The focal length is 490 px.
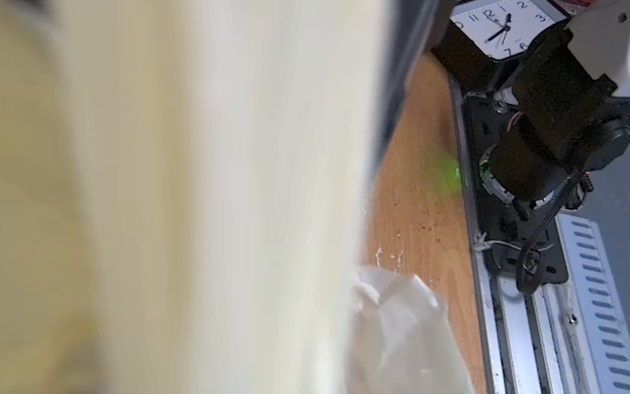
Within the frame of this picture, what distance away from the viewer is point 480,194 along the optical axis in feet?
1.622

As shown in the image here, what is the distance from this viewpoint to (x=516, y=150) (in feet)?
1.521

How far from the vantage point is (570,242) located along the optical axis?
1.628ft

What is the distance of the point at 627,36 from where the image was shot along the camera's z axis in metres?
0.361

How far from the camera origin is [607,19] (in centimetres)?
37.4

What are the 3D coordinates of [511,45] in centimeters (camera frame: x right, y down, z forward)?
(20.4, -15.2, 57.0)

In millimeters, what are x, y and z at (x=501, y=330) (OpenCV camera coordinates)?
(149, 103, 435)

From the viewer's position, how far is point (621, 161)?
0.576 m

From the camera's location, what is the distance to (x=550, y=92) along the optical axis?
0.419 meters

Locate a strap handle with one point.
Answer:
(214, 137)

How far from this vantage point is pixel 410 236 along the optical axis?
0.456m
